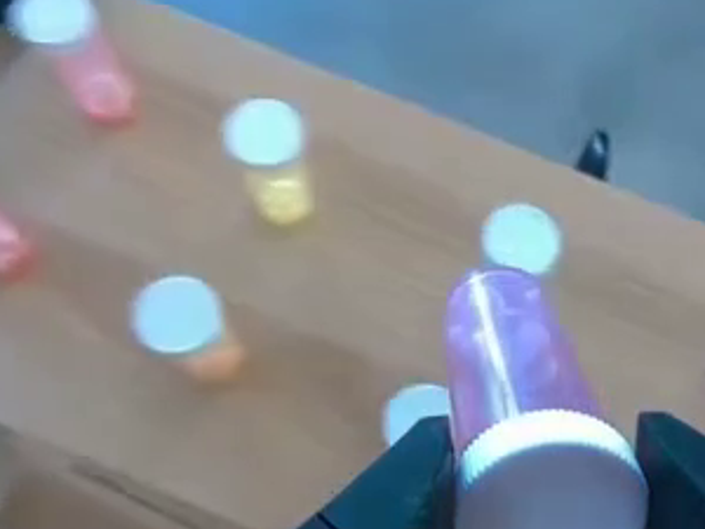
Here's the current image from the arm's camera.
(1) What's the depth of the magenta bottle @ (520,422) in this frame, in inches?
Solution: 3.6 inches.
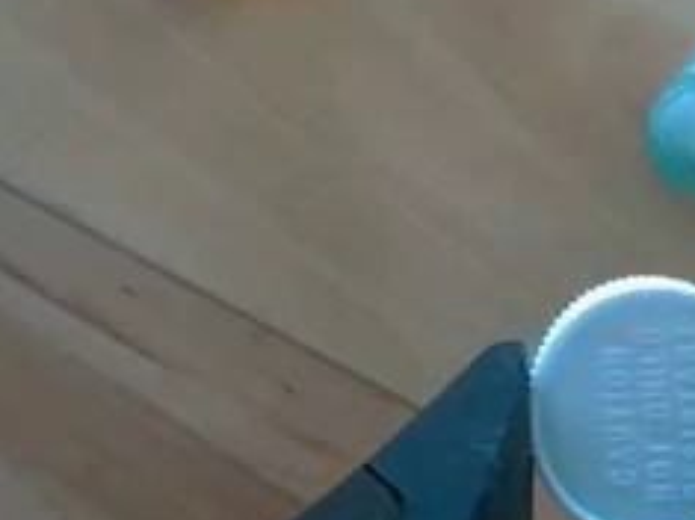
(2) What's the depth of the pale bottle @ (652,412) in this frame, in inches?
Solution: 3.7 inches.
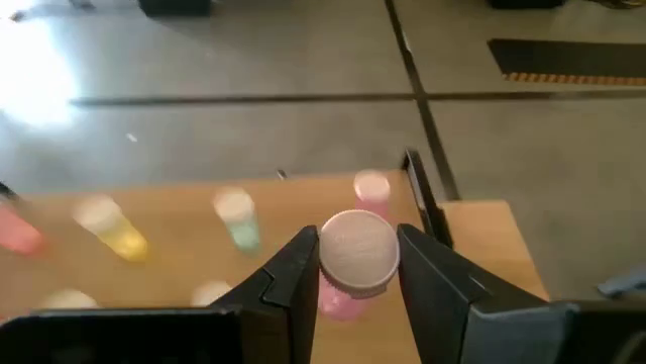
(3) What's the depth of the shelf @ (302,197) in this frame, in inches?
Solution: 12.8 inches.
